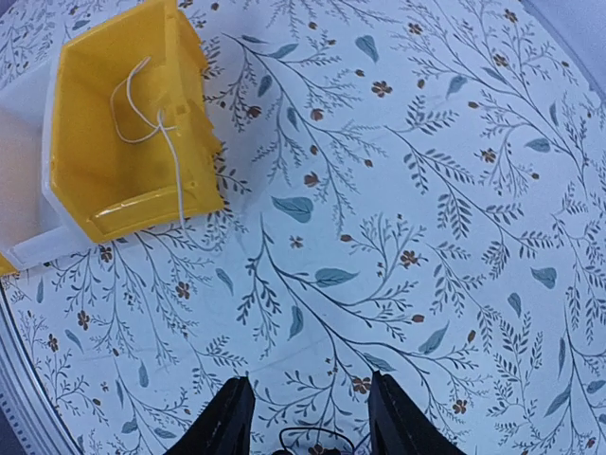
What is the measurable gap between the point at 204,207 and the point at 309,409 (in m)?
0.179

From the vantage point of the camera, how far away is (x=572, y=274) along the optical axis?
0.222 m

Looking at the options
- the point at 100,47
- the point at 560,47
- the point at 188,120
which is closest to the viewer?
the point at 188,120

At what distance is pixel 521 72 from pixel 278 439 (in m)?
0.405

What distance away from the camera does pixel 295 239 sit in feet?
0.809

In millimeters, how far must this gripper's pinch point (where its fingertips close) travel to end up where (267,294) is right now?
154

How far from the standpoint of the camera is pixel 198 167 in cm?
19.9

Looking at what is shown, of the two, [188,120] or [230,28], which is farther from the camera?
[230,28]

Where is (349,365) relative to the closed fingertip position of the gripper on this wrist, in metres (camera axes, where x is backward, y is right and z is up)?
(-0.140, 0.034, -0.056)

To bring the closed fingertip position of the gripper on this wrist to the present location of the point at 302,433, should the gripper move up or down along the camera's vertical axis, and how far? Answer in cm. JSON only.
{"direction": "down", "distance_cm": 12.0}

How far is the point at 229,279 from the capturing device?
248 millimetres

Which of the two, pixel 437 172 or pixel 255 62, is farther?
pixel 255 62

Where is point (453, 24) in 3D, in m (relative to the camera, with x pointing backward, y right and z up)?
(-0.254, 0.147, 0.199)

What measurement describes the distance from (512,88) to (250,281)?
294mm

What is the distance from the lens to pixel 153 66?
26.3cm

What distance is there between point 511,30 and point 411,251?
26.3cm

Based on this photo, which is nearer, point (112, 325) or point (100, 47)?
point (100, 47)

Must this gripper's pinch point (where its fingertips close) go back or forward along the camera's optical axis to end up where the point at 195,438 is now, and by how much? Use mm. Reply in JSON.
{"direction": "back", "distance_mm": 33}

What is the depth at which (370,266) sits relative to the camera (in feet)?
0.786

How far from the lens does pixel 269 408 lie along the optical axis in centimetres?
23.5

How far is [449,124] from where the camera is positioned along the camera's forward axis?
24.5 centimetres

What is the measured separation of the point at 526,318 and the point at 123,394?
1.223 ft

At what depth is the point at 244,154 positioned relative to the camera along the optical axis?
10.11 inches

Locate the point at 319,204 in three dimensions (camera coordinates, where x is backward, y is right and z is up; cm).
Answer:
(-24.8, 1.2, 1.6)

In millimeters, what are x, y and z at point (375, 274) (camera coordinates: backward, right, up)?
(-239, 54, -37)

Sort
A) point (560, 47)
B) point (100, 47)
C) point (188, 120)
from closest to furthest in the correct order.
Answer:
point (188, 120) < point (100, 47) < point (560, 47)

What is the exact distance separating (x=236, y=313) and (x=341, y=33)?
0.858ft
